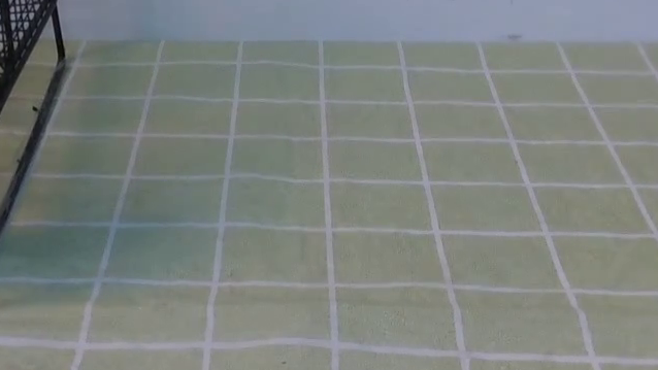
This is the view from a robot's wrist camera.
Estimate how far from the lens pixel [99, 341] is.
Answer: Approximately 0.346 metres.
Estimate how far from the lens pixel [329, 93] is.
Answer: Approximately 0.519 metres.
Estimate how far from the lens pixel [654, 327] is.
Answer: Approximately 0.373 metres.
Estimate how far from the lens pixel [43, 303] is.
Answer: Approximately 0.362 metres.
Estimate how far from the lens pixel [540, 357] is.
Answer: Approximately 0.354 metres.
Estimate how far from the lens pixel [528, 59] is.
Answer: Approximately 0.563 metres.
